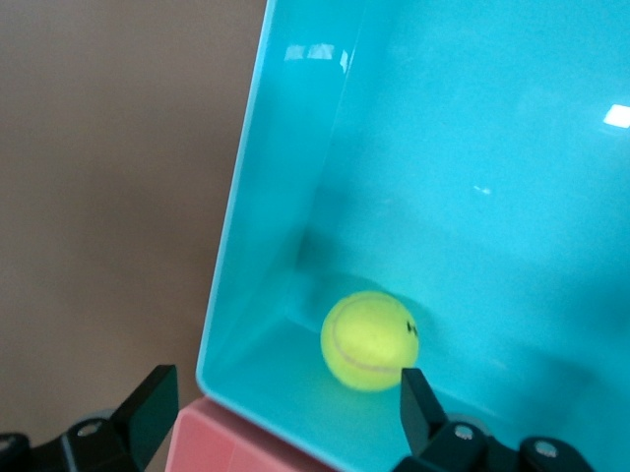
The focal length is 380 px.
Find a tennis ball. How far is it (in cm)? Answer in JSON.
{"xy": [370, 341], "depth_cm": 22.4}
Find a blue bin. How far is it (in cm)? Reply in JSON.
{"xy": [434, 151], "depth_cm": 23.9}
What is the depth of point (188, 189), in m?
0.319
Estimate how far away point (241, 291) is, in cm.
23.2
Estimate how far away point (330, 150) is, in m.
0.264
